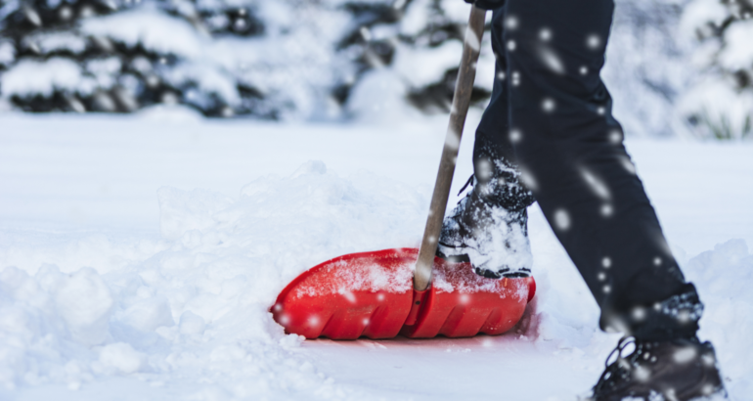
How far away does the wooden shovel shaft sit from the point where this was shot?
1.66m
How far away does the spot at (27, 258) sit from the point where this was shot?
1.99m
How far away does the black boot at (490, 229) sit from the point where this was shot?
1.78m
How far away does the spot at (344, 295) sit from the point where this was shot?
1.77m
How far away does the spot at (647, 288) sit from the point where this was shot?
1.33m
How far away does the spot at (194, 262) sit from the point where this was shot?
1.95m
What's the length of the vector from the wooden shovel shaft at (450, 149) to the black boot at (490, 229)?
0.21m
What's the spatial distance between the spot at (344, 295) and the spot at (647, 288)?
0.64m
